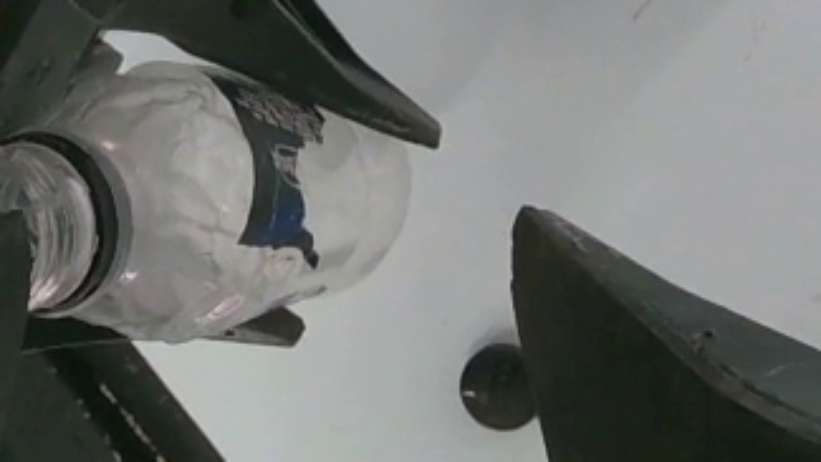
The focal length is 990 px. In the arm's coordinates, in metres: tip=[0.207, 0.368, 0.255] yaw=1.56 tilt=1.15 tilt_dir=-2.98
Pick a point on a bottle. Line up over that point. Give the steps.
Bottle: at (193, 203)
Where the gripper would land: (508, 297)
Error right in the picture ≈ -0.026 m
Error up in the picture ≈ 0.010 m
Picture right, in the arm's axes = (cos(yaw), sin(yaw)) = (cos(1.56), sin(1.56)) = (0.011, 1.000)
Picture up, in the arm's axes = (-sin(yaw), cos(yaw)) = (-1.000, 0.011)
Move = error right · picture right + error up · picture up = -0.026 · (0.011, 1.000) + 0.010 · (-1.000, 0.011) = (-0.010, -0.026) m
Target = tip + move = (0.207, 0.368) + (-0.010, -0.026) = (0.197, 0.342) m
Length of the move = √((-0.010)² + (-0.026)²) = 0.028 m
Already lined up (within 0.02 m)? 0.028 ≥ 0.02, so no
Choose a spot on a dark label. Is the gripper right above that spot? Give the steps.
Dark label: at (276, 124)
Where the gripper would land: (508, 297)
Error right in the picture ≈ -0.019 m
Error up in the picture ≈ 0.029 m
Picture right, in the arm's axes = (cos(yaw), sin(yaw)) = (cos(1.56), sin(1.56)) = (0.011, 1.000)
Picture up, in the arm's axes = (-sin(yaw), cos(yaw)) = (-1.000, 0.011)
Move = error right · picture right + error up · picture up = -0.019 · (0.011, 1.000) + 0.029 · (-1.000, 0.011) = (-0.029, -0.019) m
Target = tip + move = (0.207, 0.368) + (-0.029, -0.019) = (0.178, 0.349) m
Length of the move = √((-0.029)² + (-0.019)²) = 0.035 m
Lined up (within 0.02 m)? 0.035 ≥ 0.02, so no
